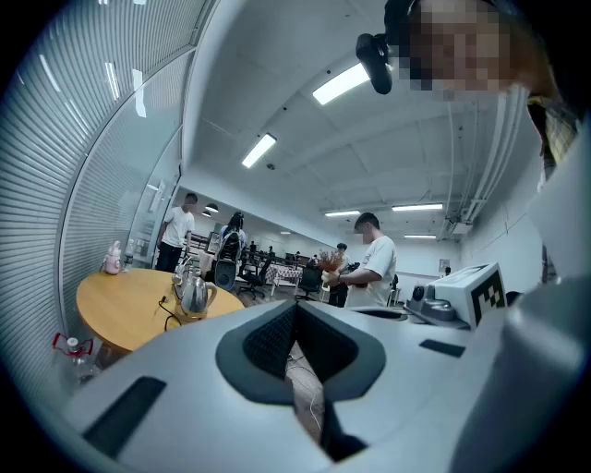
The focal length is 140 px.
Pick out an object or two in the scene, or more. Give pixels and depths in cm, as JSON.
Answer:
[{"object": "kettle", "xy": [196, 297], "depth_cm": 51.6}]

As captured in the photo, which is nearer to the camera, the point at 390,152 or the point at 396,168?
the point at 390,152

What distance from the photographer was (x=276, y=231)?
223.36 inches

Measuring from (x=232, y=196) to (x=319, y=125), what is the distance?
2.937m

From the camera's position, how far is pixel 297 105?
2023mm

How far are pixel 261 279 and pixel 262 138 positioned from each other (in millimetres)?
2800

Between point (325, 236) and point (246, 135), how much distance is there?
5.346 meters

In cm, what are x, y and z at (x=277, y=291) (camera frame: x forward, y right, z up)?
(411.8, -55.7, -175.3)

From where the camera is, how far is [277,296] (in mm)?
3653

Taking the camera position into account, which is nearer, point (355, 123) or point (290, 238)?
point (355, 123)

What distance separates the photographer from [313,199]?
5626mm

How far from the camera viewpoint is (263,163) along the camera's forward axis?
3.934 meters

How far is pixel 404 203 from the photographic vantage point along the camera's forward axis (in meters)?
4.062

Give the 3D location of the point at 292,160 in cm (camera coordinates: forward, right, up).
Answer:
(362.0, -9.0, 209.2)

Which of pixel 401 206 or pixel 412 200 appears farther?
pixel 412 200

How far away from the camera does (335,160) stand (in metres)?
3.257

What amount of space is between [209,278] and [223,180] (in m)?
2.679

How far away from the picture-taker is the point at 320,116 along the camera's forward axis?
2.180m
